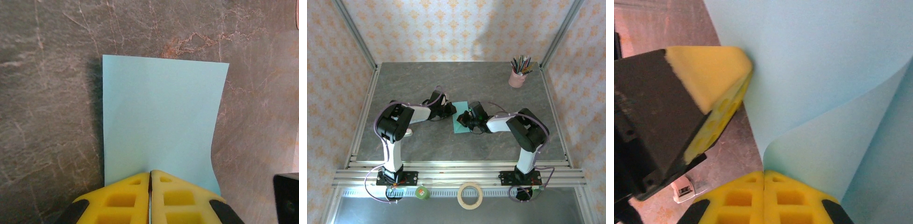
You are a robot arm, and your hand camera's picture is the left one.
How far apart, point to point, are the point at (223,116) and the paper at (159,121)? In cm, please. approx. 8.4 cm
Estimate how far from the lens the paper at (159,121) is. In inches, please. approx. 3.9 in
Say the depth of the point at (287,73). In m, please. approx. 0.326 m
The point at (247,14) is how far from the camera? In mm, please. approx. 171 mm
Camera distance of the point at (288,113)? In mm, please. approx. 375 mm
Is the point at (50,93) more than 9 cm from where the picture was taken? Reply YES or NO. NO
